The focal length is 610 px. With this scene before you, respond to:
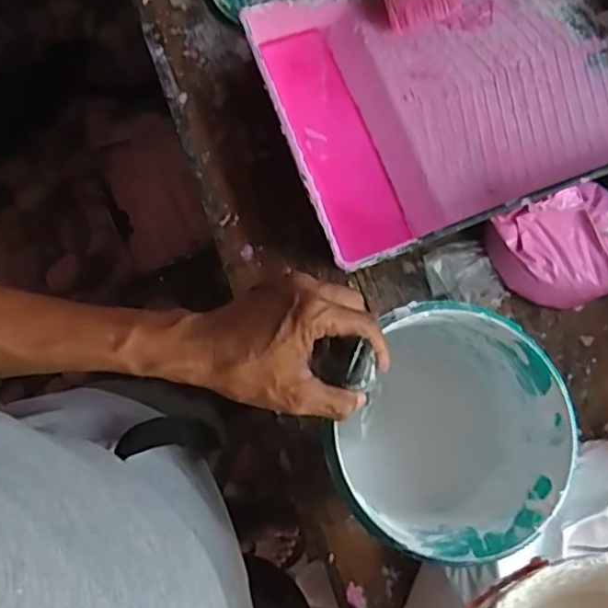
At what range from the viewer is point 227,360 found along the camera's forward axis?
0.37 m

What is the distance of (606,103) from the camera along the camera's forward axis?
572 mm

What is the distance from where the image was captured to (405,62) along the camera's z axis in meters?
0.60

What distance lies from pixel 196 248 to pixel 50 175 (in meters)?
0.42

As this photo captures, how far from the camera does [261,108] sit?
615mm

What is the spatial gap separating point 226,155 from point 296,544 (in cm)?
90.3

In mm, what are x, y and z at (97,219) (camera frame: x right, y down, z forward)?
(-517, -212, 1477)

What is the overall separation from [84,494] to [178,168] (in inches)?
49.31

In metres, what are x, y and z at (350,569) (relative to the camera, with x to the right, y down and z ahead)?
(0.040, 0.229, 0.573)

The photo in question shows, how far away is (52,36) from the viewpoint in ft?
4.73

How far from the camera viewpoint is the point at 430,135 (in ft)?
1.94

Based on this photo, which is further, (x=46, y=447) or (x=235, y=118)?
(x=235, y=118)

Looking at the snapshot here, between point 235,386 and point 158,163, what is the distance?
3.924 feet

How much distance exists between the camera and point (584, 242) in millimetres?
586

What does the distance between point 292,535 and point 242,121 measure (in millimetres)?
914

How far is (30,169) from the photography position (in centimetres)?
138.2

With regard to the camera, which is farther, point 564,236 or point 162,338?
point 564,236

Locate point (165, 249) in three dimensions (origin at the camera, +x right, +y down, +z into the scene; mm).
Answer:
(-351, -139, 1514)

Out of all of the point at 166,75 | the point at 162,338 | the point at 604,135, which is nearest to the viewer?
the point at 162,338

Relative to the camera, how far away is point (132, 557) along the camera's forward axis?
30.8 centimetres

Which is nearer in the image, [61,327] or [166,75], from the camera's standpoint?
[61,327]

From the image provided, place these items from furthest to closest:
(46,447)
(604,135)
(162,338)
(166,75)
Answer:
1. (166,75)
2. (604,135)
3. (162,338)
4. (46,447)
